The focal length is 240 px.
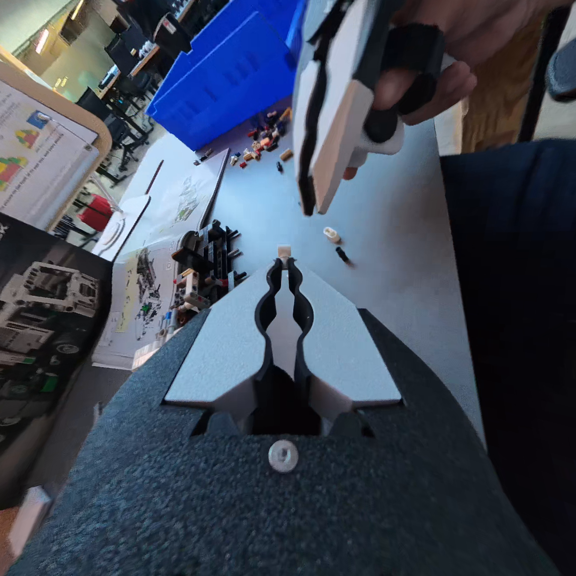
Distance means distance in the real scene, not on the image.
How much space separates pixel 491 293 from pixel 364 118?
0.235 m

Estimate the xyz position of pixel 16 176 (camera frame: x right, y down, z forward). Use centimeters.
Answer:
(-45.9, -18.8, 40.8)

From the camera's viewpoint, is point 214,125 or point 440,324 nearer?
point 440,324

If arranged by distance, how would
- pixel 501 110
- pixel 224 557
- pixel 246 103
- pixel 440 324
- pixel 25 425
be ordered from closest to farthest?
pixel 224 557
pixel 440 324
pixel 25 425
pixel 246 103
pixel 501 110

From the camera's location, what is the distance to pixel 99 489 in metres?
0.048

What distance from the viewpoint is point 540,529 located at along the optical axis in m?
0.184

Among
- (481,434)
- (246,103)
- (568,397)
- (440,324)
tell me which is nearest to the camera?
(481,434)

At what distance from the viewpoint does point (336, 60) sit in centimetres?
13.1

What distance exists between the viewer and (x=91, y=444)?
5.5 centimetres

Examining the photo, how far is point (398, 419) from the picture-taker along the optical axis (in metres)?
0.060

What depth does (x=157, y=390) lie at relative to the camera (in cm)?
6.6

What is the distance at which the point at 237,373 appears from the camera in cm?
7.1

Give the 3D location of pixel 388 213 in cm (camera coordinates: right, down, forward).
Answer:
(8.4, -6.3, 20.3)

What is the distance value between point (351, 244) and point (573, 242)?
206 mm

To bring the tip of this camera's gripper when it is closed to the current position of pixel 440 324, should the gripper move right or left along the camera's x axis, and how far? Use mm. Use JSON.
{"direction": "right", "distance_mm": 95}

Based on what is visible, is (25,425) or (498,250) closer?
(498,250)

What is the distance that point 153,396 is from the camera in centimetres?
6.5

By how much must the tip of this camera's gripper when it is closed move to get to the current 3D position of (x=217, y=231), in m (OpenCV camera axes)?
(-0.089, -0.058, 0.155)

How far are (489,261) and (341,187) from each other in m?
0.180

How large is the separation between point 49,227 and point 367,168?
524 mm

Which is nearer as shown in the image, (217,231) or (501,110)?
(217,231)

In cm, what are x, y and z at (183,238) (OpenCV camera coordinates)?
(-14.2, -6.7, 32.9)

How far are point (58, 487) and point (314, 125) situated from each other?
0.464m

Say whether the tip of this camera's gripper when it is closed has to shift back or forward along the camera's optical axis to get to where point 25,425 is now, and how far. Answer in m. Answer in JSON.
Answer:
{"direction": "forward", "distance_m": 0.178}

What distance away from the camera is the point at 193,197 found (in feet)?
1.373

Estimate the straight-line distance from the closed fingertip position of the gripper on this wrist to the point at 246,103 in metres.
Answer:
0.408

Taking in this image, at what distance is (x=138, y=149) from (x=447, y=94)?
18.585 ft
